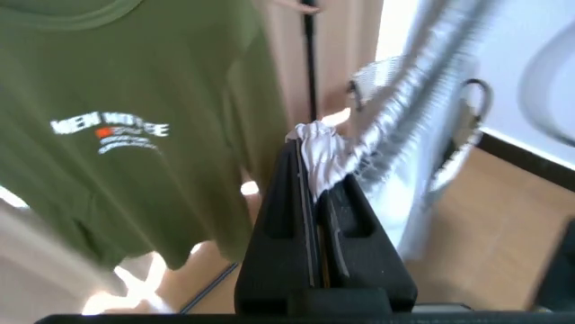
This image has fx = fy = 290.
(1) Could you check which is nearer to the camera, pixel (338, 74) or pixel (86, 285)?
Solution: Pixel (86, 285).
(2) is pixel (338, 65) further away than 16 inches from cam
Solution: Yes.
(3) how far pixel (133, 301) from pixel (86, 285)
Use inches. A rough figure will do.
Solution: About 8 inches.
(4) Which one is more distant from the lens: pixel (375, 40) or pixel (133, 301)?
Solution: Pixel (375, 40).
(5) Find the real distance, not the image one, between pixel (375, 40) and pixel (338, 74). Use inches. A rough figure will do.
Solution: About 9 inches.
